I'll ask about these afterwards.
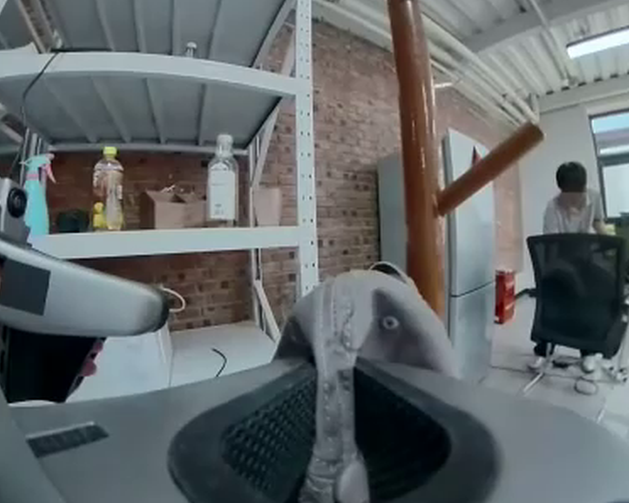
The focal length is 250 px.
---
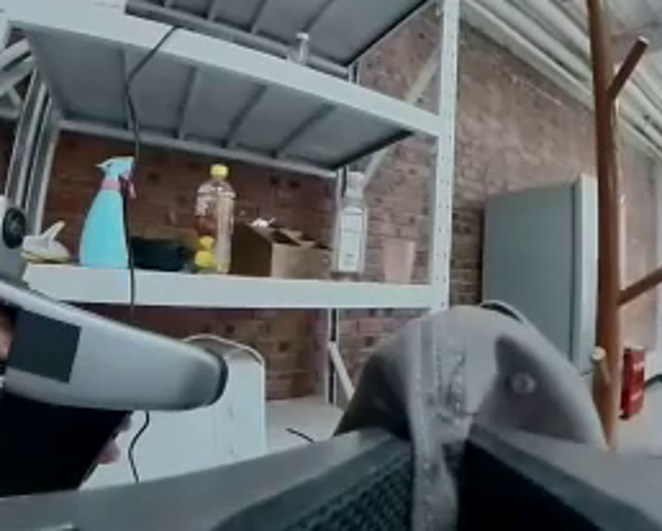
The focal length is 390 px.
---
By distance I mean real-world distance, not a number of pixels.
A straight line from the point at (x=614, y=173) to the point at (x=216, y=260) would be 0.67 meters long.
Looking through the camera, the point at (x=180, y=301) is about 0.64 meters away.
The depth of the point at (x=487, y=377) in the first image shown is 1.37 meters.
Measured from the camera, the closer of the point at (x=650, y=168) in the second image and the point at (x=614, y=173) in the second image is the point at (x=614, y=173) in the second image.
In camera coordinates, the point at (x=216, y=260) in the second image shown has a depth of 0.74 meters.
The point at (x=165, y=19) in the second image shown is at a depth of 1.17 meters.
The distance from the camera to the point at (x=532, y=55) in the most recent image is 2.04 meters.
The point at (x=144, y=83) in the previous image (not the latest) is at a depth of 0.56 meters.
